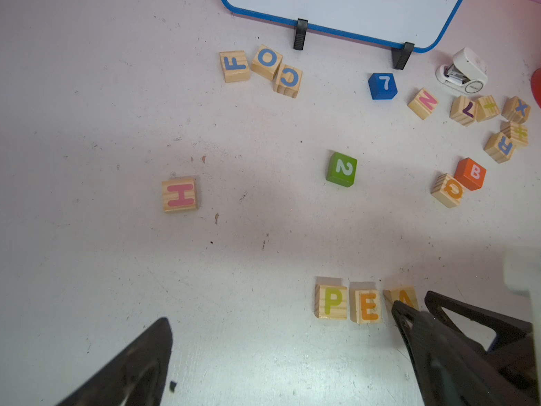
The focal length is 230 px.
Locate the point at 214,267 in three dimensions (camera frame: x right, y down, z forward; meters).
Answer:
(-0.056, 0.061, 0.236)

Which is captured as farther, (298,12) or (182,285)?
(298,12)

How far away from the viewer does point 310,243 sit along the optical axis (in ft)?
0.835

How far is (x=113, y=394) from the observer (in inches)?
2.63

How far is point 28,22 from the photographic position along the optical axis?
0.265m

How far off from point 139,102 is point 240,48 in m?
0.138

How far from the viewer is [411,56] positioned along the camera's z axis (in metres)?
0.338

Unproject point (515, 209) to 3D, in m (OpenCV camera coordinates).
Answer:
(0.343, 0.008, 0.304)

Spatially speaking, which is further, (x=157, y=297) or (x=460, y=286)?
(x=460, y=286)

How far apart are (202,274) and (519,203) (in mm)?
428

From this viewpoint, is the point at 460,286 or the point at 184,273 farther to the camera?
the point at 460,286

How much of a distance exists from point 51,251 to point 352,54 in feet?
1.342

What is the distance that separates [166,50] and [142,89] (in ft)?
0.184

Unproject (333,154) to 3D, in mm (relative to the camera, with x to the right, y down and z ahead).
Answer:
(76, -55, 271)

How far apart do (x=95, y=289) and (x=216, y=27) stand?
0.310 m

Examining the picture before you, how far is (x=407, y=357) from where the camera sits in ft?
0.794

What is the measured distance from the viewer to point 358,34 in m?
0.299

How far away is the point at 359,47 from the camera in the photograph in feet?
1.071

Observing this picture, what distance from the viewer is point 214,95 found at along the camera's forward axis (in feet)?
0.910

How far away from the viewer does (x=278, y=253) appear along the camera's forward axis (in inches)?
9.74

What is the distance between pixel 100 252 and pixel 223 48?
25.7 centimetres
